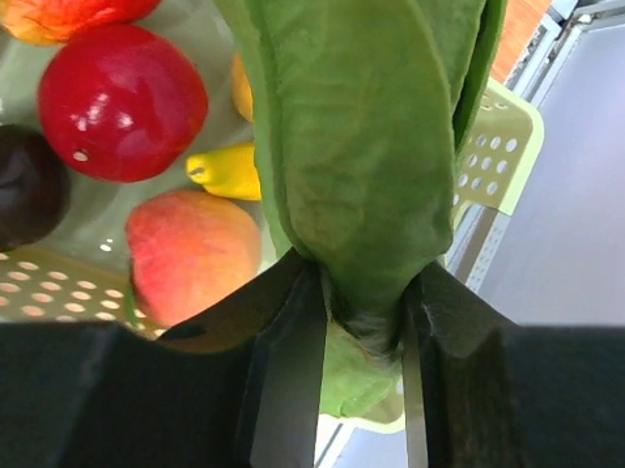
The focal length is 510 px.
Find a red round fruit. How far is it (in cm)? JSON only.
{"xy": [122, 98], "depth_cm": 23.3}
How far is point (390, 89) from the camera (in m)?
0.082
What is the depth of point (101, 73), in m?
0.232
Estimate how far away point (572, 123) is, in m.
0.409
